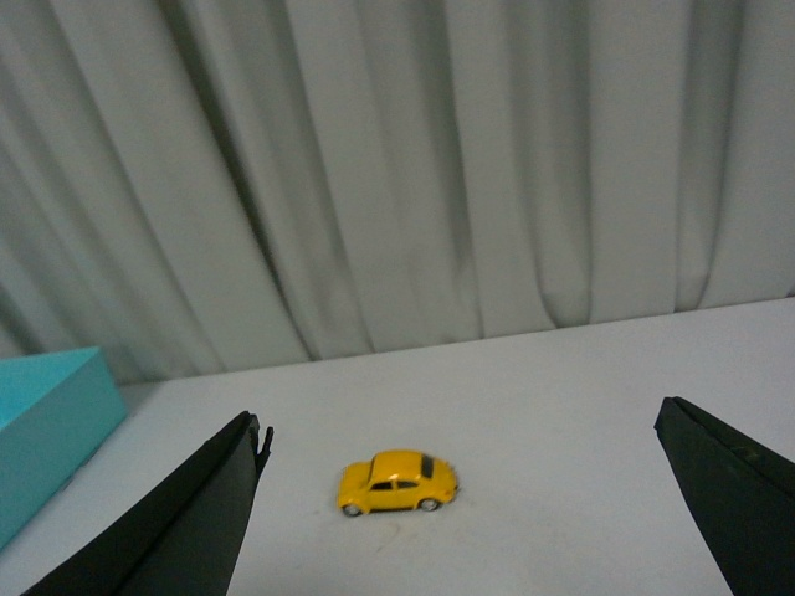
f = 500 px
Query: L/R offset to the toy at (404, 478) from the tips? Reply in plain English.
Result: That's 4 mm to the left.
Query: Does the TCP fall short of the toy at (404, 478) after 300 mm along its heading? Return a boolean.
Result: False
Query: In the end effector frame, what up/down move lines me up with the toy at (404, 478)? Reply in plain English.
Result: Target offset 264 mm down.
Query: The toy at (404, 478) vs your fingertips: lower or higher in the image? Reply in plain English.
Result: The toy at (404, 478) is lower in the image.
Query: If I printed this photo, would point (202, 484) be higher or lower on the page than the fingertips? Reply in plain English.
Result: Point (202, 484) is lower in the photo.
